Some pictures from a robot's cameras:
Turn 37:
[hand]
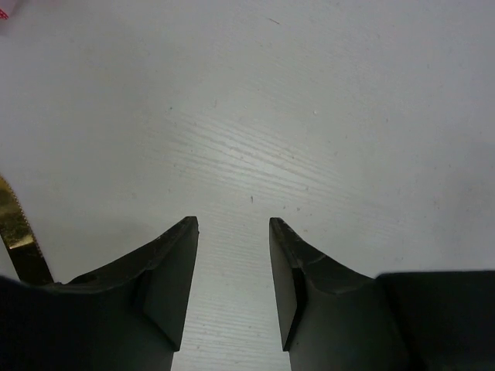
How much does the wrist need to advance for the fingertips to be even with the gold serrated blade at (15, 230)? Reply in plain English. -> 17 millimeters forward.
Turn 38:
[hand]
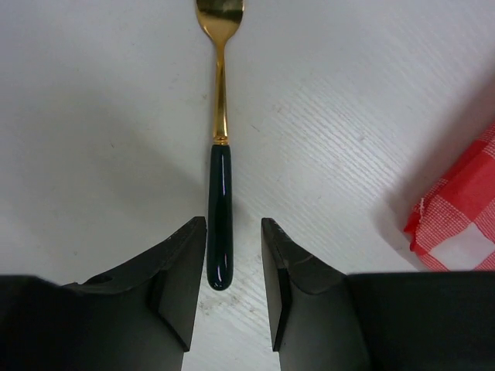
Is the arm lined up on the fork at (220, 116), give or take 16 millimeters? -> No
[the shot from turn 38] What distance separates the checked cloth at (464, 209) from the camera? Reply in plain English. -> The depth is 154 millimeters.
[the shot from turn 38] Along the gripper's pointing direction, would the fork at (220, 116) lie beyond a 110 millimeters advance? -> No
